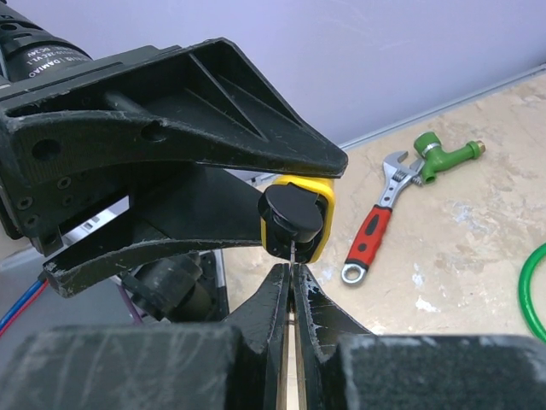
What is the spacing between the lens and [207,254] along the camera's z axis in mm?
598

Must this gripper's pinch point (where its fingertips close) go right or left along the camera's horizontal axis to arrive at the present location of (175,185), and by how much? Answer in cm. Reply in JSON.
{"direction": "left", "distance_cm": 5.8}

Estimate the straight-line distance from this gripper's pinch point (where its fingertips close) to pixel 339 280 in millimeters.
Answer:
372

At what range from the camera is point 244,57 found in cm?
16.6

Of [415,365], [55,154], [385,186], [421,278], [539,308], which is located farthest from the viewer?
[385,186]

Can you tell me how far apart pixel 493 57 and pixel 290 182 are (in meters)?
0.72

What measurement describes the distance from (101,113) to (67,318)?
23.99 inches

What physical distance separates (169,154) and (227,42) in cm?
6.3

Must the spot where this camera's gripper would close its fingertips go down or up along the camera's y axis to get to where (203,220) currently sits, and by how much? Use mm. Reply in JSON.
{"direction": "up", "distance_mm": 20}

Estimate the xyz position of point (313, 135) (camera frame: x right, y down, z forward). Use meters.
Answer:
(0.018, -0.031, 0.163)

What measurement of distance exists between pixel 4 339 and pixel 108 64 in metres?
0.68

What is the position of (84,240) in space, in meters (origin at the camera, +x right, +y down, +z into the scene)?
(-0.082, 0.016, 0.167)

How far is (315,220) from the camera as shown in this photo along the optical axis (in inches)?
4.75

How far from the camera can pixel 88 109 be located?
0.419ft

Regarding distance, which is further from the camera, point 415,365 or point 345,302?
point 345,302

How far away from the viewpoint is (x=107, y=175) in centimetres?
16.2

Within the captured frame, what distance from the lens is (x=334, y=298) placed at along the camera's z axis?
1.595ft

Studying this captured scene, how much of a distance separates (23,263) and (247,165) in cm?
78.4

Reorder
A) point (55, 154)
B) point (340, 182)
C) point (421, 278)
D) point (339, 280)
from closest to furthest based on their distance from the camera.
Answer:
point (55, 154) → point (421, 278) → point (339, 280) → point (340, 182)

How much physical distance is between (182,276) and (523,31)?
0.72 m

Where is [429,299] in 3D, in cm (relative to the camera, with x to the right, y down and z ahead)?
(19.2, 11.6, 44.1)

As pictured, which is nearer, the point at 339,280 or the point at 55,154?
the point at 55,154

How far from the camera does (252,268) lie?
568 millimetres

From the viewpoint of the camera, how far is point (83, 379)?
0.03 m

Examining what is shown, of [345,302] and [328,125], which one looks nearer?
[345,302]

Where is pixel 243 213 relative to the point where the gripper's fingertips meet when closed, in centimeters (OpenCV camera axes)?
(-2.3, -2.4, 4.5)

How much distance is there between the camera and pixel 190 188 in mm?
197
